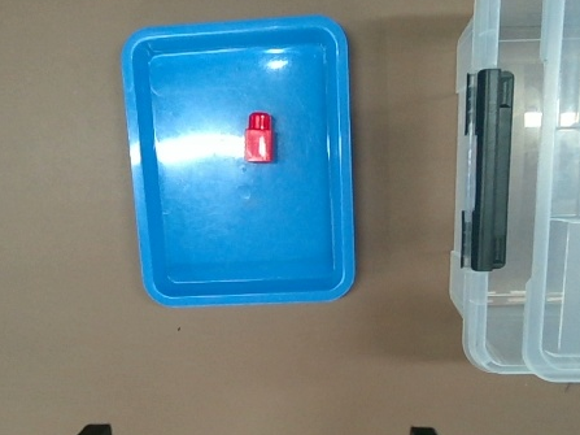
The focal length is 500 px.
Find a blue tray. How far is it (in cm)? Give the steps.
Location: (234, 231)
Edges: (233, 22), (245, 301)
Size in the image = sqrt((245 - 233)^2 + (301 - 22)^2) = 279 px
Real size ≈ 32.7 cm
Distance = focal length * real size / size in the image = 500 * 32.7 / 279 = 58.6 cm
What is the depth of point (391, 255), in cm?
63.9
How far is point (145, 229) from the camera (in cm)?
62.5
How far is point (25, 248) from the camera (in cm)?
66.0
